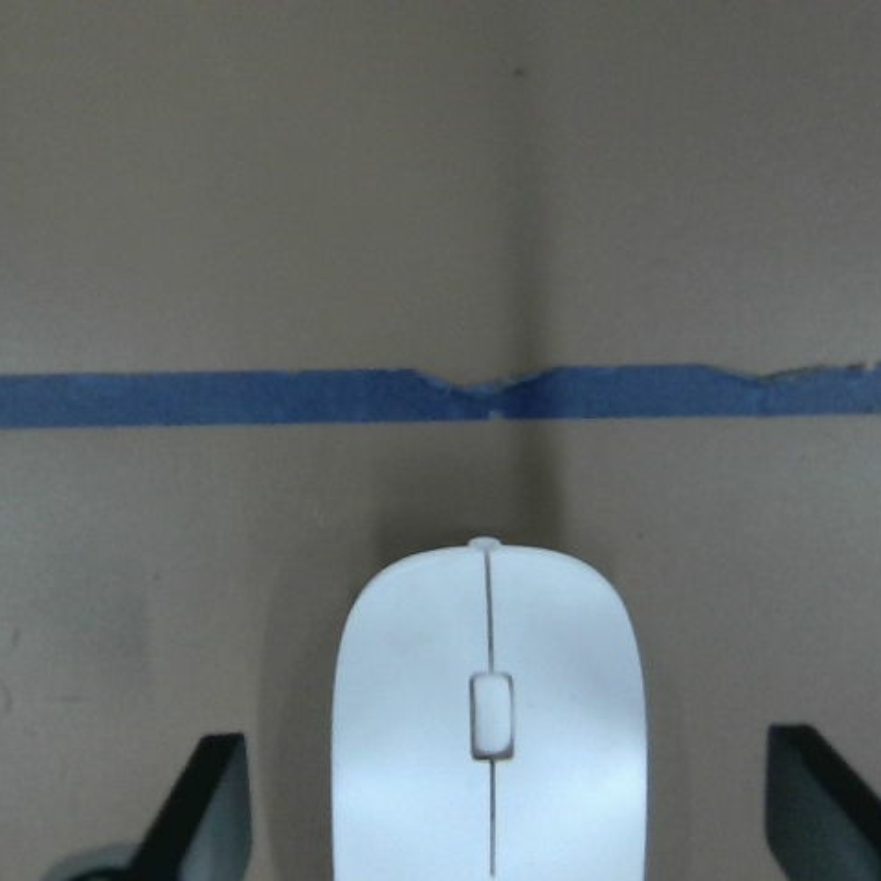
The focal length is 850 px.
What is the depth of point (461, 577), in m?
0.150
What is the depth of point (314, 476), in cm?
16.0
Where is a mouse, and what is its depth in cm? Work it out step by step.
Location: (490, 733)
Endpoints: (333, 709), (645, 709)
Span in the image = 645 - 333 = 312 px
Physical span ≈ 5.5 cm
Distance from the camera = focal length · physical span / span in the image = 850 · 5.5 / 312 = 15.0 cm
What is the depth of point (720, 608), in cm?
16.9
